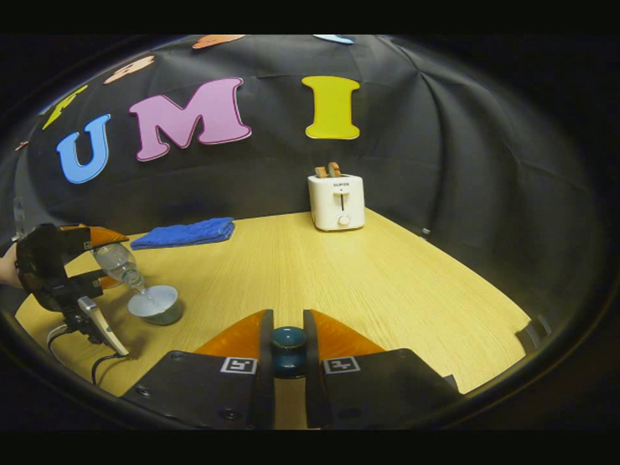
Taking depth into account, the spot at pixel [251, 351] and the spot at pixel [305, 260] are 32.6 cm apart.
Going straight from the spot at pixel [372, 363] to the spot at pixel [200, 237] covers 55.8 cm.
The spot at pixel [451, 237] lies at roughly 64.7 cm from the camera.
